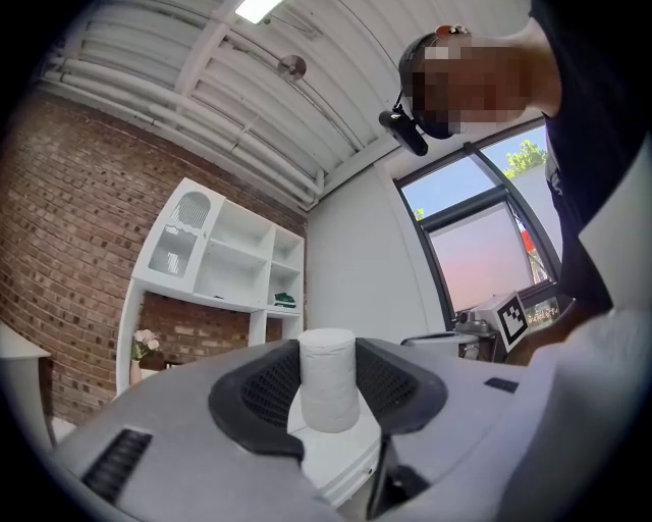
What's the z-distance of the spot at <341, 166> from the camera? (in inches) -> around 71.1 in
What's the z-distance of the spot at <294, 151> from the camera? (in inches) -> around 64.6 in
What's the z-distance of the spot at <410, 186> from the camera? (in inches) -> around 60.9 in
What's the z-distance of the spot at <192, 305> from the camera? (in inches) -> around 31.7 in
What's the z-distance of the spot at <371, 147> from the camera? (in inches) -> around 61.7 in
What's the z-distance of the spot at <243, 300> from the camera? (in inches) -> around 41.1 in
